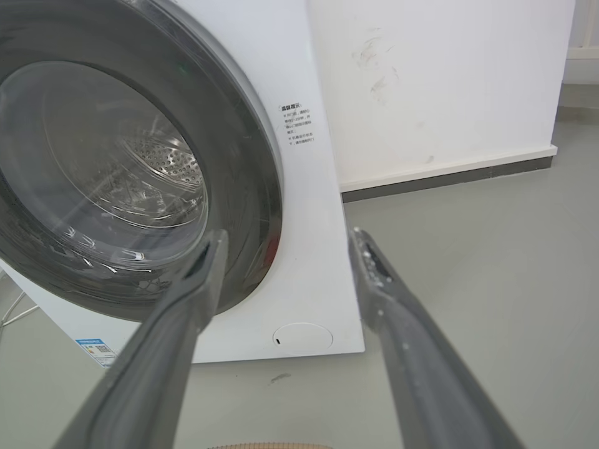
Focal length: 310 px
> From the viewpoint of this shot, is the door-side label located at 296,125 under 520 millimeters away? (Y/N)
Y.
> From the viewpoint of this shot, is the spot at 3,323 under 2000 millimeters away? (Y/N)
Y.
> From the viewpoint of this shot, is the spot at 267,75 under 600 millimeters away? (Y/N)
Y.
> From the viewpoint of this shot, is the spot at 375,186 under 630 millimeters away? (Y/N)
N.
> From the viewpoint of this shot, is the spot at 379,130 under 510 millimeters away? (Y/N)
N.
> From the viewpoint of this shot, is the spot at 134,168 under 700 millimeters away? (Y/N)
Y.
